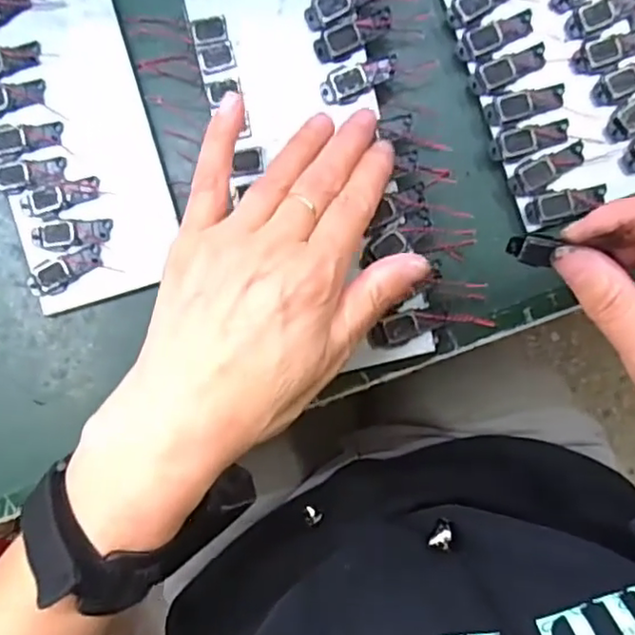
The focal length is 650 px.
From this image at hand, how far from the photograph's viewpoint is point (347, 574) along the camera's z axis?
0.944ft

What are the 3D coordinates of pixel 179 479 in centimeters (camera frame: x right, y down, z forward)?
(-5.3, 6.3, 24.9)

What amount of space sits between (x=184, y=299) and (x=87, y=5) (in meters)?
0.17

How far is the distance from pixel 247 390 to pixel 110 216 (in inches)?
5.38

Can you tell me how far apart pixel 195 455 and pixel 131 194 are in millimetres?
149

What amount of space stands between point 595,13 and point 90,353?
30.6 centimetres

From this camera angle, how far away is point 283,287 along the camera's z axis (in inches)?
9.97

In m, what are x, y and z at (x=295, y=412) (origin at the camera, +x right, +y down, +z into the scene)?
(-0.009, 0.039, 0.268)

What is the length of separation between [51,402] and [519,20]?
0.31 meters

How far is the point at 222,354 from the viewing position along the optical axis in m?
0.25

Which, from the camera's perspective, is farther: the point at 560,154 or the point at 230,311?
the point at 560,154

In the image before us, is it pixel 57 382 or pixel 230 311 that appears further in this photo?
pixel 57 382

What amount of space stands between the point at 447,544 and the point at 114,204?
235 millimetres

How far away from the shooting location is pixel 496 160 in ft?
1.06

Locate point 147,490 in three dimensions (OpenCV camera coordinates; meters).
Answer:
(-0.065, 0.067, 0.248)

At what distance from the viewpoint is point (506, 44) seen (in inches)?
12.62

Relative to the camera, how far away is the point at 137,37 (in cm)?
32.9

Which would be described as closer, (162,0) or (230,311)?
(230,311)

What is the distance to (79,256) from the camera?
329mm

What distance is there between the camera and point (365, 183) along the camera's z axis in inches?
11.17

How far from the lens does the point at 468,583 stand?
0.26m
